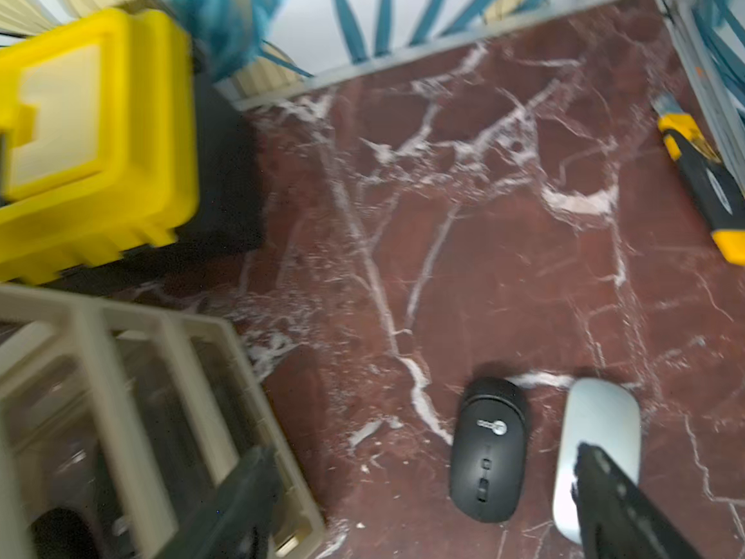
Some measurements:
**Question:** open gripper how much for the black mouse at pixel (x=490, y=431)?
a: 5.6 centimeters
b: 10.3 centimeters
**Answer:** a

**Question:** Next, the distance between the yellow-and-black utility knife at pixel (x=705, y=174) and the black mouse at pixel (x=490, y=431).
a: 12.5 centimeters
b: 26.9 centimeters
**Answer:** b

